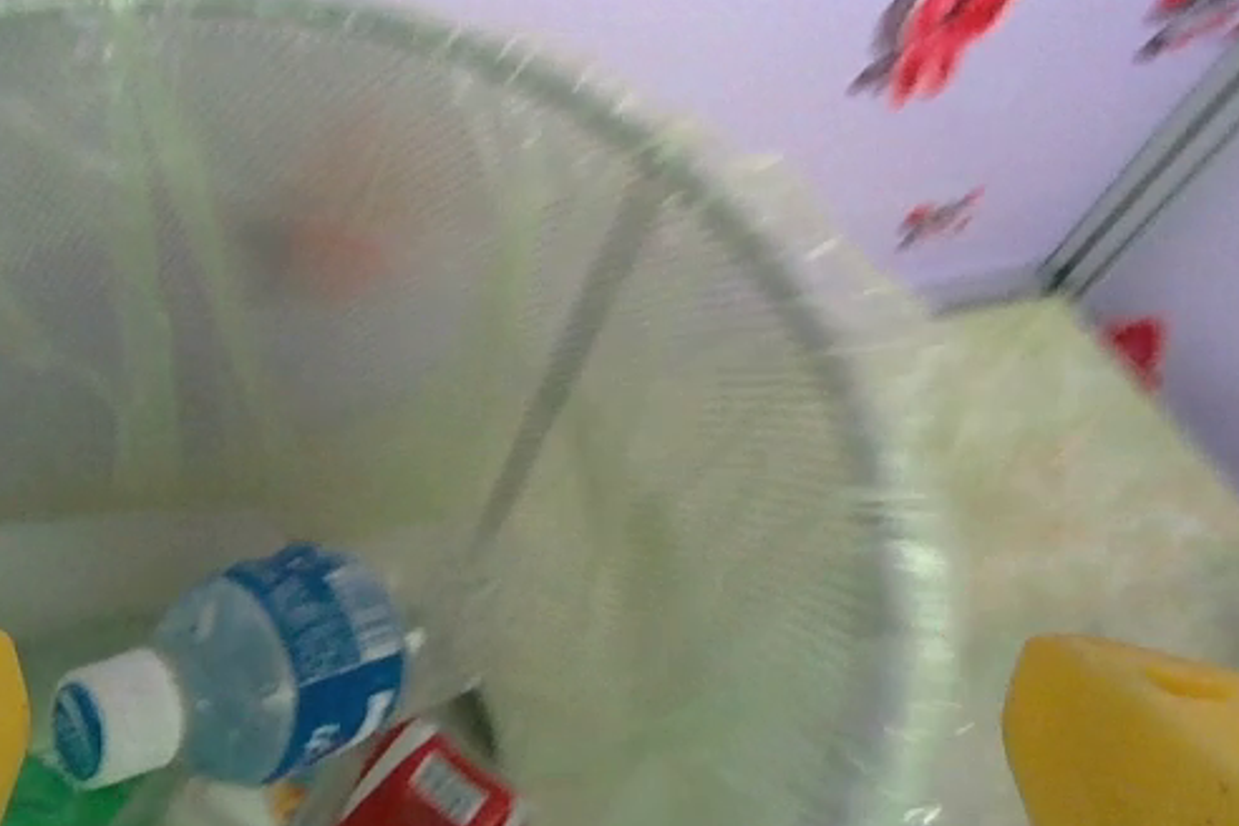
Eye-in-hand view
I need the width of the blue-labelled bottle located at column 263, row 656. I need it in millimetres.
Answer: It measures about 60 mm.
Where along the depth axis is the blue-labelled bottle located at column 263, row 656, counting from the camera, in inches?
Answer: It's 10.8 in away.
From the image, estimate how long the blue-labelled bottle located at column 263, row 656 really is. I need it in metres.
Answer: I make the blue-labelled bottle located at column 263, row 656 about 0.098 m.
